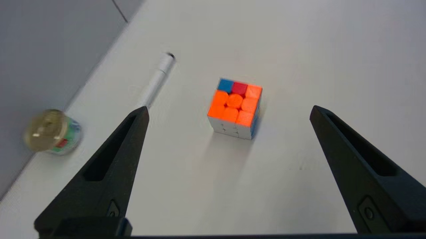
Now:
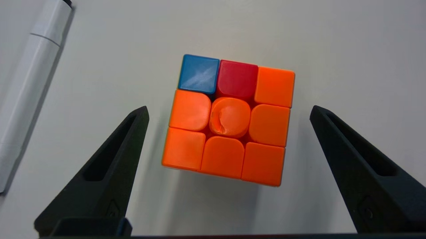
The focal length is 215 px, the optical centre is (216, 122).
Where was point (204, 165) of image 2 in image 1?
[222, 117]
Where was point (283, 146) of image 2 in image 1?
[253, 112]
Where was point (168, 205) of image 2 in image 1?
[204, 150]
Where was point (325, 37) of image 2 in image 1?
[293, 79]
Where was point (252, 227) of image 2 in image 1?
[244, 165]
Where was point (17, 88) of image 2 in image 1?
[147, 90]
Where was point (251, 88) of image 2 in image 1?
[244, 91]
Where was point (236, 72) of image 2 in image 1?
[239, 85]
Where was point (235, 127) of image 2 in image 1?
[236, 104]
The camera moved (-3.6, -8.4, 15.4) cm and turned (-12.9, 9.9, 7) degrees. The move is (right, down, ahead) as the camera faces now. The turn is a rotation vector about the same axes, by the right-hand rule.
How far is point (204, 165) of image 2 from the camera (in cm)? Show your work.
Same point in image 1: (222, 117)
Lens distortion: small
With the camera's turn undone = (222, 117) rotated by (12.9, -9.9, -7) degrees = (180, 69)
Parallax in y = 69 - 165 = -96 px
Pixels from centre = 69 - 122 = -53 px
Depth = (focal length * move down - pixels from centre * move ahead) / parallax = (215 * (-8.4) - (-53) * 15.4) / (-96) = (-1806 - (-816.2)) / (-96) = -989.8 / (-96) = 10.3 cm
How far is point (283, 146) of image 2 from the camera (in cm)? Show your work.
Same point in image 1: (253, 112)
Lens distortion: small
With the camera's turn undone = (253, 112) rotated by (12.9, -9.9, -7) degrees = (212, 60)
Parallax in y = 60 - 146 = -86 px
Pixels from centre = 60 - 122 = -62 px
Depth = (focal length * move down - pixels from centre * move ahead) / parallax = (215 * (-8.4) - (-62) * 15.4) / (-86) = (-1806 - (-954.8)) / (-86) = -851.2 / (-86) = 9.9 cm
